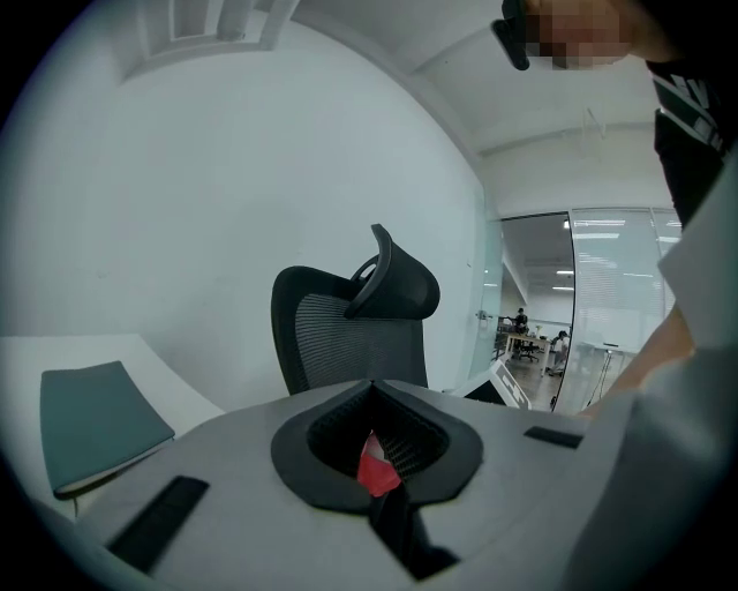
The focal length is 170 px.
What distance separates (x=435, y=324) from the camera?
1053 millimetres

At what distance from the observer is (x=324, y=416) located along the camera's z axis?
66 mm

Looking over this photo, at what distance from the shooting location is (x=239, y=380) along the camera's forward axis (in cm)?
42.4

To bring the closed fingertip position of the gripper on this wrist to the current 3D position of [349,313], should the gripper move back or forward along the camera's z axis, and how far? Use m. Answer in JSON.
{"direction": "forward", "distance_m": 0.125}

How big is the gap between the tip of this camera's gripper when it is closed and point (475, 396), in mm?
85

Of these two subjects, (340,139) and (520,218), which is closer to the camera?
(340,139)

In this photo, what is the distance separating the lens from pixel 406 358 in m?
0.495

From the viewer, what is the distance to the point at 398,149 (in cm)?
82.3

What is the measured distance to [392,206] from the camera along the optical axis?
0.801 meters

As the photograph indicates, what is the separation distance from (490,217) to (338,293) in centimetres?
230.8

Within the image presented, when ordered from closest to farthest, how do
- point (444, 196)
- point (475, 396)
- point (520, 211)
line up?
1. point (475, 396)
2. point (444, 196)
3. point (520, 211)

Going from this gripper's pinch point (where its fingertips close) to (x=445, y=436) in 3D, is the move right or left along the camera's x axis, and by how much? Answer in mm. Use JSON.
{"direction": "right", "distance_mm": 20}

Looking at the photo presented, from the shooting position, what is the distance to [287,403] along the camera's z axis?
2.88 inches

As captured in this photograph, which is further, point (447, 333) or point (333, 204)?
point (447, 333)

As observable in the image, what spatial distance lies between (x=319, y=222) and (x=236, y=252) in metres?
0.294

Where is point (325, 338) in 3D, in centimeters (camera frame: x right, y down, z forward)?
(-6.7, 6.6, 25.6)

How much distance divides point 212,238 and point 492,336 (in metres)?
2.405

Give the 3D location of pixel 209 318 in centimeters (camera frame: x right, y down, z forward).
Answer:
(-44.9, 6.3, 38.3)

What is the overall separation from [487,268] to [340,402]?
2007 millimetres

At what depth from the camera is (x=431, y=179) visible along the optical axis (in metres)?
1.019

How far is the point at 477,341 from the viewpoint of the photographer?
146.4cm

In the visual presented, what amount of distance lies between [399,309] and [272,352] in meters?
0.413

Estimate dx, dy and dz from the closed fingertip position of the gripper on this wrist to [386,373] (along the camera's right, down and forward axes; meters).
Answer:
(0.032, 0.130, 0.278)

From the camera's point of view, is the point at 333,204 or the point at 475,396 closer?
the point at 475,396

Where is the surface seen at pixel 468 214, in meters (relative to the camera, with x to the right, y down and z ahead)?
(0.911, -0.753, 1.396)

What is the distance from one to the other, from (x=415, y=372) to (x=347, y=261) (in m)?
0.465

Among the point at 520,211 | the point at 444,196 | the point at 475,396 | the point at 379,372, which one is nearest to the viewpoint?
the point at 475,396
